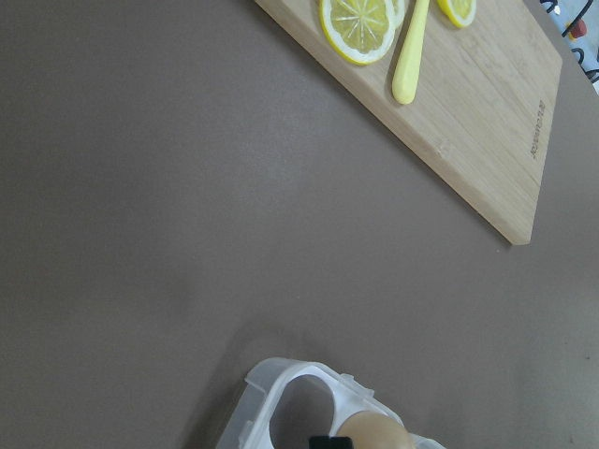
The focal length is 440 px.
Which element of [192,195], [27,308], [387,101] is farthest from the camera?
[387,101]

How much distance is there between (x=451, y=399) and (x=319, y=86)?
260 mm

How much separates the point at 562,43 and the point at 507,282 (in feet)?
1.100

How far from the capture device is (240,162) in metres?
0.253

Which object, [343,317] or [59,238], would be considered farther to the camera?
[343,317]

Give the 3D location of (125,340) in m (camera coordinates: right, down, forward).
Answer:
(-0.083, 0.054, 0.206)

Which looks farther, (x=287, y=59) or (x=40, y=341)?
(x=287, y=59)

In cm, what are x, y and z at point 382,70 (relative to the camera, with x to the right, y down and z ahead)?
(5.8, -11.0, 30.4)

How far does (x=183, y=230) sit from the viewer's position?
22.9 cm

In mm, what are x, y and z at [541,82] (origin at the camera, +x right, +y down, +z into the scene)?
(253, -151, 454)

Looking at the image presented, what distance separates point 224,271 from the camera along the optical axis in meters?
0.240

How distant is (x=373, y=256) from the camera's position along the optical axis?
1.012 ft

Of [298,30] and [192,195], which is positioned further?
[298,30]

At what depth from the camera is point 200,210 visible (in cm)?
23.6

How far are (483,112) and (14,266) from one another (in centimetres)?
36.2

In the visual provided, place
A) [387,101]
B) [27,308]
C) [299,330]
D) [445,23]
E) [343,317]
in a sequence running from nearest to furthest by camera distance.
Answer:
1. [27,308]
2. [299,330]
3. [343,317]
4. [387,101]
5. [445,23]

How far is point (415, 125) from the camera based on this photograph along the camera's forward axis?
1.059ft

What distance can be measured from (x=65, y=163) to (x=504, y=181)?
34.7cm

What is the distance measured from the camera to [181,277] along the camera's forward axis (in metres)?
0.226

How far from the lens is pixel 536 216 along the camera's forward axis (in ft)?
1.492

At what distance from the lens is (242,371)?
0.239 meters

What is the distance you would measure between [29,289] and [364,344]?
7.90 inches

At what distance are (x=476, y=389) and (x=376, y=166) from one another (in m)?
0.207
